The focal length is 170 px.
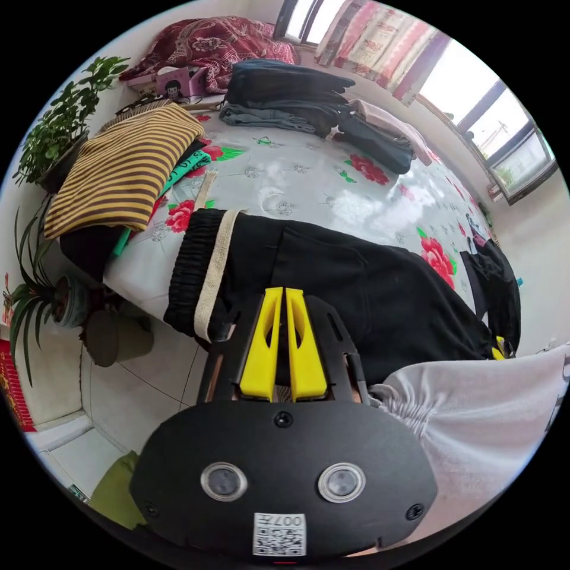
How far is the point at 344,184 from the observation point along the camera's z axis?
0.352 metres

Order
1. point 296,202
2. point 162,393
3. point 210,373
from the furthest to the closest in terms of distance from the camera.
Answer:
1. point 162,393
2. point 296,202
3. point 210,373

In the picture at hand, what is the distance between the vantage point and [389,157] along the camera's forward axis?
37.3 centimetres

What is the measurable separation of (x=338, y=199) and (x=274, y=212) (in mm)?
158

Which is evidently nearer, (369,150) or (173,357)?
(369,150)

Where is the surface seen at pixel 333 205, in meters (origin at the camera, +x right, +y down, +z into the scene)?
(0.101, -0.179, 0.323)

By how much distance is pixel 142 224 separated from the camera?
0.556 ft

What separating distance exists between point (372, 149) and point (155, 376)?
5.064 feet

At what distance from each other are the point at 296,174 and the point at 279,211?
129 mm

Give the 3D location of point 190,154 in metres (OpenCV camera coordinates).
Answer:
(-0.202, -0.280, 0.244)

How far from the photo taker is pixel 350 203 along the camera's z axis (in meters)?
0.336

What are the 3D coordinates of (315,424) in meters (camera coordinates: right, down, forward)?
(0.010, 0.045, 0.044)

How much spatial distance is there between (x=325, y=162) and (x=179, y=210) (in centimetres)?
37.7

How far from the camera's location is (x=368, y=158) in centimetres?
42.8

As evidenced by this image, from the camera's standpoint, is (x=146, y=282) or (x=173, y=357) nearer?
(x=146, y=282)

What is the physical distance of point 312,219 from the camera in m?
0.298

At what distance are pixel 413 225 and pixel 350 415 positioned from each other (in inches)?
20.87

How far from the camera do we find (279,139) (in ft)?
1.178

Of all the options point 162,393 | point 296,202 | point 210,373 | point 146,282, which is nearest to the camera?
point 210,373

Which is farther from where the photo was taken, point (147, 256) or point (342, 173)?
point (342, 173)

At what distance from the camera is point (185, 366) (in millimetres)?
818

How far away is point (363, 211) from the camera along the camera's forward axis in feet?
1.114

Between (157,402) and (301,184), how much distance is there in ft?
4.382
